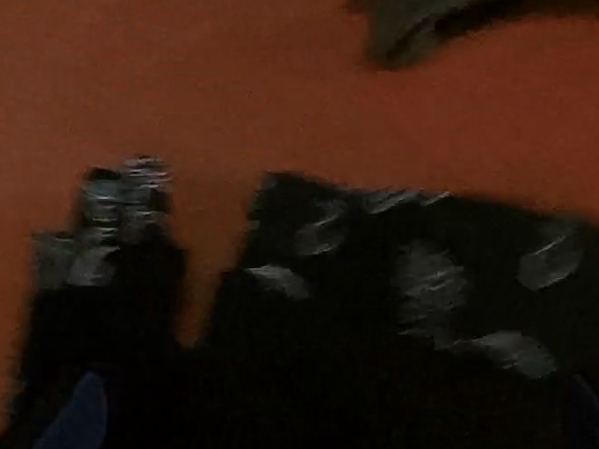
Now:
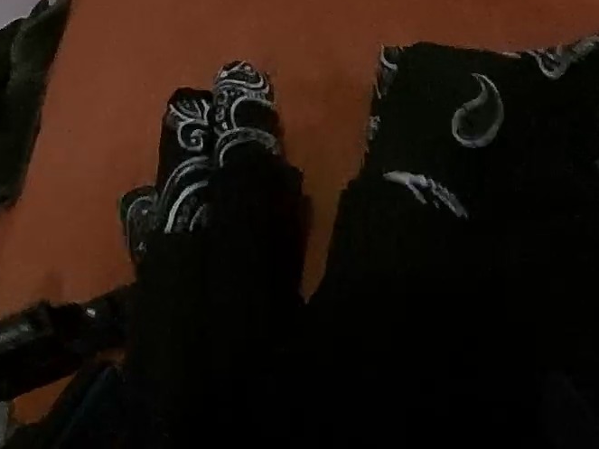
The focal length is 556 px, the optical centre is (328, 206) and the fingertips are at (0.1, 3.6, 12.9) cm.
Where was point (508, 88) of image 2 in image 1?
[350, 214]
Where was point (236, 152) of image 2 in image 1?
[142, 231]
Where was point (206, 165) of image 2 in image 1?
[115, 235]
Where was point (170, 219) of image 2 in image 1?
[78, 272]
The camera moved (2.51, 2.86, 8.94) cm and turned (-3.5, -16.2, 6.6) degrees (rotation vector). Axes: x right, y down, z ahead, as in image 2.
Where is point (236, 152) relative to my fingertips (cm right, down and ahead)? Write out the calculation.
Same point in image 1: (142, 231)
Lens distortion: too large to triangulate
Estimated depth ≈ 24.5 cm
Right of the camera = (x − centre x) × depth / focal length = (236 − 328) × 24.5 / 556 = -4.1 cm
Down from the camera = (y − centre y) × depth / focal length = (152 − 206) × 24.5 / 556 = -2.4 cm
From the fingertips = (right, down, depth) − fingertips = (-4.1, -2.4, 24.5) − (0.1, 3.6, 12.9) = (-4.2, -6.0, 11.6) cm
Is that point where the fingertips would close? no
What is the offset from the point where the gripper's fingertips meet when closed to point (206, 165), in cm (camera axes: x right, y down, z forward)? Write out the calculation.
Same point in image 1: (115, 235)
Lens distortion: too large to triangulate
Estimated depth ≈ 25.1 cm
Right of the camera = (x − centre x) × depth / focal length = (206 − 328) × 25.1 / 556 = -5.5 cm
Down from the camera = (y − centre y) × depth / focal length = (165 − 206) × 25.1 / 556 = -1.9 cm
From the fingertips = (right, down, depth) − fingertips = (-5.5, -1.9, 25.1) − (0.1, 3.6, 12.9) = (-5.6, -5.5, 12.2) cm
Is that point where the fingertips would close? no
